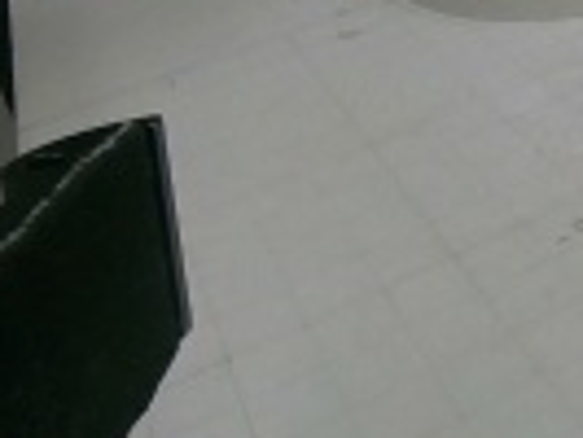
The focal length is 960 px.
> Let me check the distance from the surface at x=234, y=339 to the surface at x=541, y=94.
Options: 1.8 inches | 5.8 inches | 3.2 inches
5.8 inches
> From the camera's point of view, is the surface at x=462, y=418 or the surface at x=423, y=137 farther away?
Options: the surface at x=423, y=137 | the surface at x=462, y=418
the surface at x=423, y=137
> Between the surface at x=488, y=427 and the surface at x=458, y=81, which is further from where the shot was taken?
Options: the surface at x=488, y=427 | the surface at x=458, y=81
the surface at x=458, y=81
